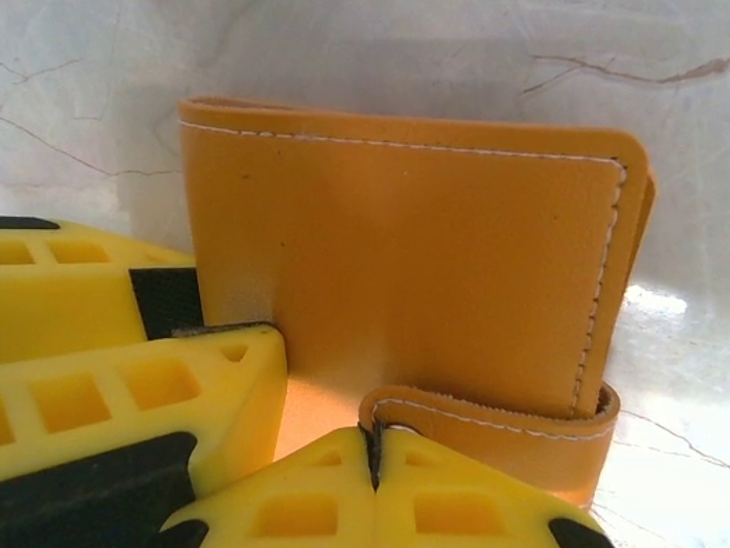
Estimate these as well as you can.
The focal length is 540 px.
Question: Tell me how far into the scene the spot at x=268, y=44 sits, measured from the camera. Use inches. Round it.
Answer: About 4 in

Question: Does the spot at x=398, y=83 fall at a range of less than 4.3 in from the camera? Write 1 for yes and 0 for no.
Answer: 1

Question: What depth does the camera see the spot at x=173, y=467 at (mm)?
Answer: About 65 mm

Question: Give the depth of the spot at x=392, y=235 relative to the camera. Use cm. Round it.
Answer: About 8 cm

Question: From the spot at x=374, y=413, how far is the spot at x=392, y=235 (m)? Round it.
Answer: About 0.03 m

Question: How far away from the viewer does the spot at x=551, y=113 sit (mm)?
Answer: About 82 mm

